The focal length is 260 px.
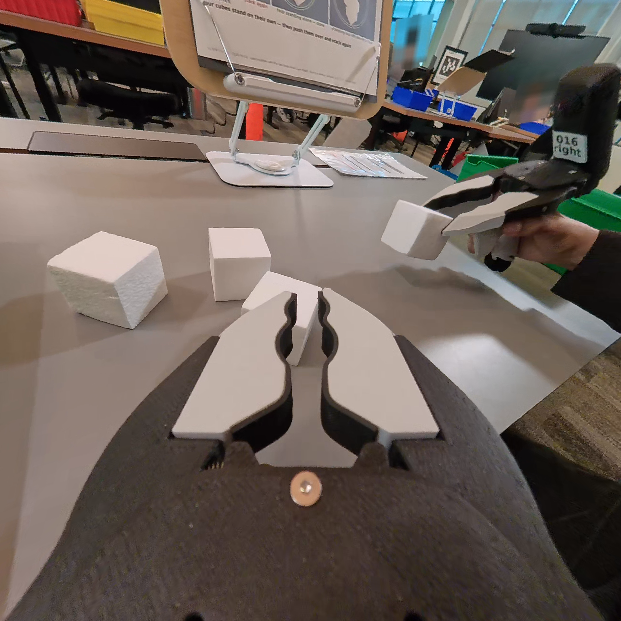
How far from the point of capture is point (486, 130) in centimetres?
249.9

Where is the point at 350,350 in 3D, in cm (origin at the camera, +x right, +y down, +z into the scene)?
(1.3, 1.4, 8.8)

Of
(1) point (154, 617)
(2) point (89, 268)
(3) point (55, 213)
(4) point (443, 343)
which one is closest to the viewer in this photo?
(1) point (154, 617)

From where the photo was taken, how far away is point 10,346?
179mm

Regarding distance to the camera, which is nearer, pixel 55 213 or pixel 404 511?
pixel 404 511

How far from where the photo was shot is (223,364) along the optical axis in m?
0.082

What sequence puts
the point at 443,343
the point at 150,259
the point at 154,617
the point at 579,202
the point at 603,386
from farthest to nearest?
the point at 603,386 > the point at 579,202 > the point at 443,343 > the point at 150,259 > the point at 154,617

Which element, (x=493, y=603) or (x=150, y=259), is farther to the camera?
(x=150, y=259)

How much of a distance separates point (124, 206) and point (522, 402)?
0.484m

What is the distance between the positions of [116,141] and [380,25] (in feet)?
1.610

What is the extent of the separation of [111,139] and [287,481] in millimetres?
663

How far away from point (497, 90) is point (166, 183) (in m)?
6.663

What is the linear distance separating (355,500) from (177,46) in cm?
46.8

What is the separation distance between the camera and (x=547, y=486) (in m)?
0.260

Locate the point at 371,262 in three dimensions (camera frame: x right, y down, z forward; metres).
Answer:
(0.081, -0.063, 0.351)

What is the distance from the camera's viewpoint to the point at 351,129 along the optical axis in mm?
2527

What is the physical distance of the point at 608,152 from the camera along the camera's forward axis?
0.258m

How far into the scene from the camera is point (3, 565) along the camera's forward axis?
0.367 ft

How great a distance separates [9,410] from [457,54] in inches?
163.58

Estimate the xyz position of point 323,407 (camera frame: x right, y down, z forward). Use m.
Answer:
(0.004, 0.028, 0.074)

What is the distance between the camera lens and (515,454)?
0.962ft

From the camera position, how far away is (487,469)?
2.23 inches

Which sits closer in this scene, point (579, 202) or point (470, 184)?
point (470, 184)
